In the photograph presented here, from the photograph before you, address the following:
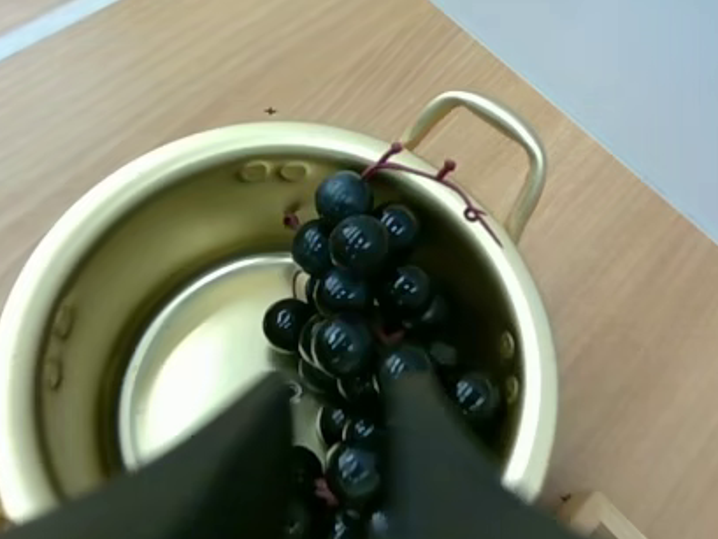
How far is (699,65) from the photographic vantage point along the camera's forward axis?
27.2 centimetres

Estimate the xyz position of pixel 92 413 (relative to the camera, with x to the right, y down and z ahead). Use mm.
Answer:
(-82, 44, 222)

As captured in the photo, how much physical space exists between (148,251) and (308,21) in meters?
0.176

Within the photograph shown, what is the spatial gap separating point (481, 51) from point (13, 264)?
0.245 metres

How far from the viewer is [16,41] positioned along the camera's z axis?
0.328m

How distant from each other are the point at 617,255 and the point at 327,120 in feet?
0.504

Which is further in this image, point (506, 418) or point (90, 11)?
point (90, 11)

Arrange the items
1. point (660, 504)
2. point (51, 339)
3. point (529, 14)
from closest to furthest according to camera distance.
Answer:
point (51, 339) → point (660, 504) → point (529, 14)

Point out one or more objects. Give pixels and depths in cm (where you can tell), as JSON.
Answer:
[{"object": "loop handle", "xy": [485, 132]}, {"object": "gold pot", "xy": [46, 316], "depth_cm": 20.4}]

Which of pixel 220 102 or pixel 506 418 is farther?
pixel 220 102

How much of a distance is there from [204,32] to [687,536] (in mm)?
316

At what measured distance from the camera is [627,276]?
0.313 metres

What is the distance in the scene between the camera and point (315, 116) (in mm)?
329

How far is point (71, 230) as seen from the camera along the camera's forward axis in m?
0.211

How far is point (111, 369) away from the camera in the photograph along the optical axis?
235mm

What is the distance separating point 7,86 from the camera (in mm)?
316

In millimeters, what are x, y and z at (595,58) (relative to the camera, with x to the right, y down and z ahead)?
(112, -100, 309)

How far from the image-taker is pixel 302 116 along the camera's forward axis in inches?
12.91
